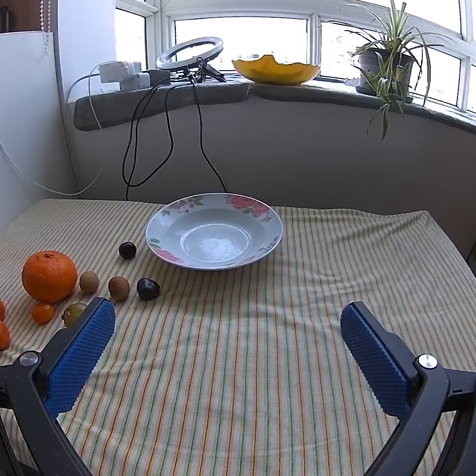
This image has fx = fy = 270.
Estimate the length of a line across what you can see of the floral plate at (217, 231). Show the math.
Physical size ≈ 17.8 cm
Opposite edges: (145, 231), (282, 231)
Size in the image = 282 - 145 = 137 px
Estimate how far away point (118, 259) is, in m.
0.350
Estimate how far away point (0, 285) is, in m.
0.287
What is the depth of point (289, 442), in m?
0.155
